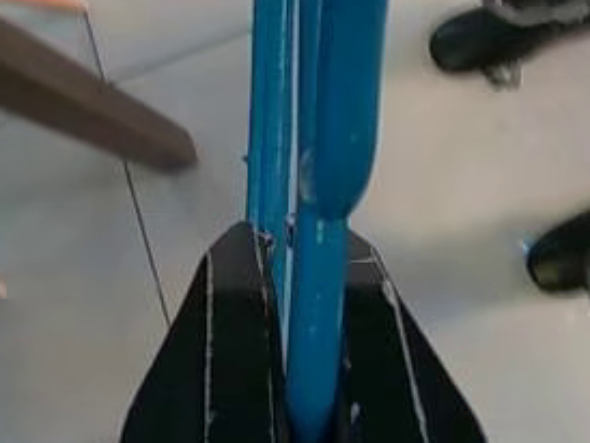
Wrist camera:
Prompt: depth check: the spot at 119,151 vs the spot at 289,388, which is farther
Response: the spot at 119,151

Prompt: depth check: the spot at 532,201 vs the spot at 190,437, which is farther
Response: the spot at 532,201

Prompt: What's the camera's distance to the spot at 552,50?
Response: around 875 millimeters

Prompt: What's the depth of the spot at 567,211 in this frame?
Response: around 856 millimeters

Prompt: Depth to the spot at 543,209, please.
Response: around 860 millimeters

Prompt: What's the straight distance from the spot at 119,151 over to the spot at 289,388?
Response: around 661 millimeters

Prompt: Kindly provide the distance between the spot at 543,209 and the spot at 190,437.
Response: around 827 millimeters

Prompt: how far between the spot at 552,50 and the spot at 532,201
Response: around 151 millimeters

